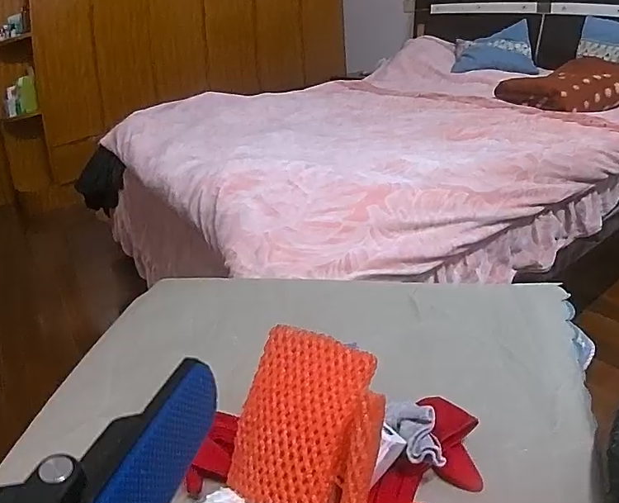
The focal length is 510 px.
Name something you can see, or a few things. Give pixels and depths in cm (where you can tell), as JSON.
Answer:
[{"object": "orange foam net", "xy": [300, 427]}, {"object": "grey scrap", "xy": [415, 431], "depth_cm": 36.4}, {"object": "pink cover", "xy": [390, 163], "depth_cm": 107.5}]

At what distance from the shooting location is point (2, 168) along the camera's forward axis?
3.11 meters

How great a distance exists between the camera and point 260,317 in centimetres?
63.6

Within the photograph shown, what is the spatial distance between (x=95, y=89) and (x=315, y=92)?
157.9 centimetres

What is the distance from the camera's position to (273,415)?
366 millimetres

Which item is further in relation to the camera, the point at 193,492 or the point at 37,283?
the point at 37,283

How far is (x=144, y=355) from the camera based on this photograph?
0.59m

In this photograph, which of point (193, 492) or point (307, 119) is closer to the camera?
point (193, 492)

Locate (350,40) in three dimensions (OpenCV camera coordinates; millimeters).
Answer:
(268, -1626, 3702)

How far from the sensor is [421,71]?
2.47 m

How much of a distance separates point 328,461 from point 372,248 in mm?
567

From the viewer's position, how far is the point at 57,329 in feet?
5.59

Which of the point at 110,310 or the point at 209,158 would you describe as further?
the point at 110,310

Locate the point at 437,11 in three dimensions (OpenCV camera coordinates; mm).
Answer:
(734, -1485, 2812)

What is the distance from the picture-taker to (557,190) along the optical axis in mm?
1103

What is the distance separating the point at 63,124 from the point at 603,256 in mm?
2976

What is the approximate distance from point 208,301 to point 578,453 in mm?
498

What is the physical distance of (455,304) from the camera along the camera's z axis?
60.1cm
